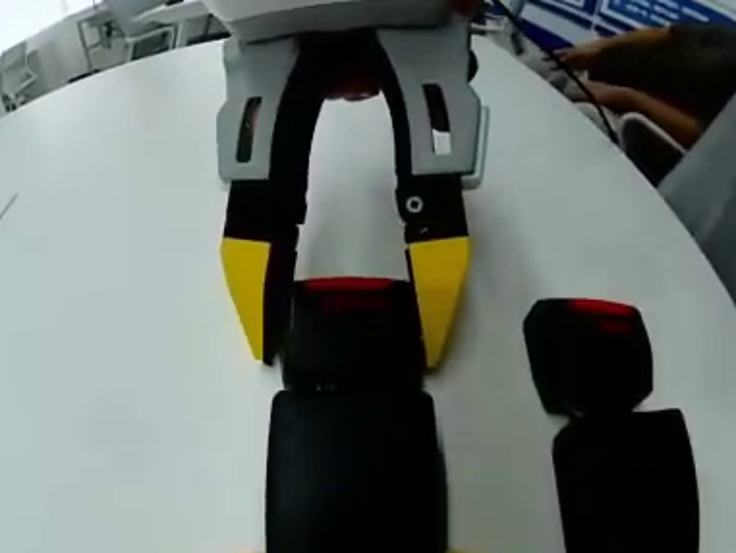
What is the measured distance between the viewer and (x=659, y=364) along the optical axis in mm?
163

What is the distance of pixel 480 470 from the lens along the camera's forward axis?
5.11 inches

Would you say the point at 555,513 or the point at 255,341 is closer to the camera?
the point at 555,513

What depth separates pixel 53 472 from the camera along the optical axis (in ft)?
0.39

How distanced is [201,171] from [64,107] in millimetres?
427

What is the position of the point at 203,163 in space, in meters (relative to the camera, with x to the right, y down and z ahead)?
(-0.115, -0.086, 0.271)

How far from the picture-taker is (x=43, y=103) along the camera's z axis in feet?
1.68

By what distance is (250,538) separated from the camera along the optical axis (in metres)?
0.11

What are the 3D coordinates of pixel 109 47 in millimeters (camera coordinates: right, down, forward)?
(-2330, -2341, 2887)

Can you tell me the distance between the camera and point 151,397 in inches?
5.77

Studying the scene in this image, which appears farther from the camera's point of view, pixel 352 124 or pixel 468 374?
pixel 352 124

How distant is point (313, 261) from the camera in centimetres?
19.9

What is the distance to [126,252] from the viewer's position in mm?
209

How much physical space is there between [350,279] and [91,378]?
0.412ft

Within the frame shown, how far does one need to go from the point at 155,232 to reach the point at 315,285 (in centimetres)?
13.0

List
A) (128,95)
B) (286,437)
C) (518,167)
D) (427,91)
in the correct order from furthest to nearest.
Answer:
(128,95) > (518,167) > (427,91) > (286,437)

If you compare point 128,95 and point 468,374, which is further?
point 128,95

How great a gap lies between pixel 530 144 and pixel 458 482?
0.883 feet

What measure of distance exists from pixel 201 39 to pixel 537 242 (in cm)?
240.3

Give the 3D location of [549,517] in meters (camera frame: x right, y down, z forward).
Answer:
(0.067, 0.082, 0.117)

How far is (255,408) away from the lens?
5.71 inches

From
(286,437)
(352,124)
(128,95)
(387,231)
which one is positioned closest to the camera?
(286,437)

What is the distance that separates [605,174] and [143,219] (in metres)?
0.33
